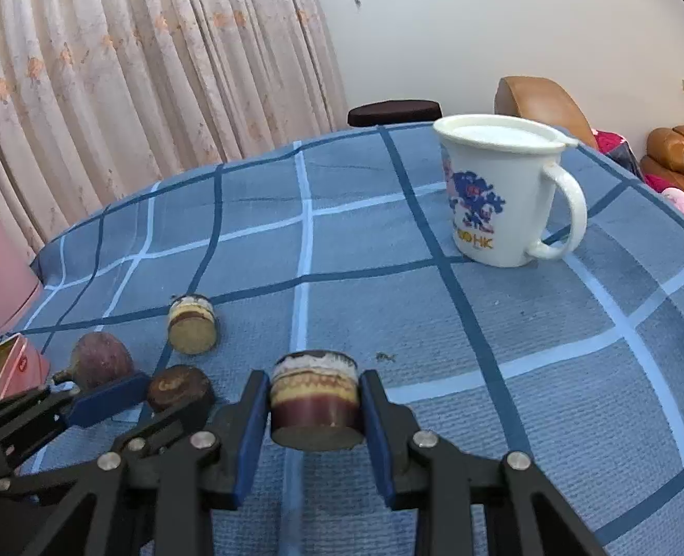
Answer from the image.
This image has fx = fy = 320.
1. Please identify which of pixel [562, 432] and the blue checked tablecloth at [424, 308] is nearest the camera.
pixel [562, 432]
2. What's the depth of pixel [308, 419] in this frame (centimeters)? Round it. Number only.
9
3. Is pixel [193, 79] at a shallower depth than pixel [324, 463]? Return a boolean.
false
4. Along the viewing direction, how far away is pixel [336, 78] (centimeters)? Round it. Number only.
209
